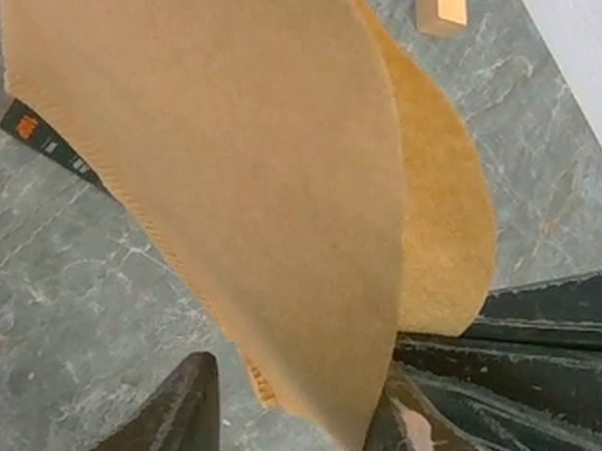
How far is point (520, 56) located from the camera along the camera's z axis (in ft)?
2.101

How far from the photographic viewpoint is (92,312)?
1.406ft

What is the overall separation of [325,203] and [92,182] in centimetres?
34.4

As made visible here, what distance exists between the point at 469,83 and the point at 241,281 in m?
0.508

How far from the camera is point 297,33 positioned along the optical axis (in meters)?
0.109

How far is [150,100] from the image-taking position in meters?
0.120

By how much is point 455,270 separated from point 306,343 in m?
0.029

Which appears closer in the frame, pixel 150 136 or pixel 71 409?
pixel 150 136

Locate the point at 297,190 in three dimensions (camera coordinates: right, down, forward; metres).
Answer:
(-0.001, -0.005, 0.117)

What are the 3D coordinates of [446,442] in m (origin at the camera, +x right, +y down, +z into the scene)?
(0.018, 0.026, 0.099)

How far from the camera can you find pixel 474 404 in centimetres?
14.3

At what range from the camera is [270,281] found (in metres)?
0.126

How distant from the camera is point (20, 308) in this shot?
0.410 m

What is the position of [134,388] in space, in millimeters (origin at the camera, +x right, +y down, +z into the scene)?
(-88, 86, 431)

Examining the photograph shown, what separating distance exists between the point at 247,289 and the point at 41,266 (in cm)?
31.8

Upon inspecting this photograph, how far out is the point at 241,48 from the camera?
0.367 feet

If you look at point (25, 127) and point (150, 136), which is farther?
point (25, 127)

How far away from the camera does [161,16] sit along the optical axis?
115mm

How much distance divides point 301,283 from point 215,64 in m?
0.034
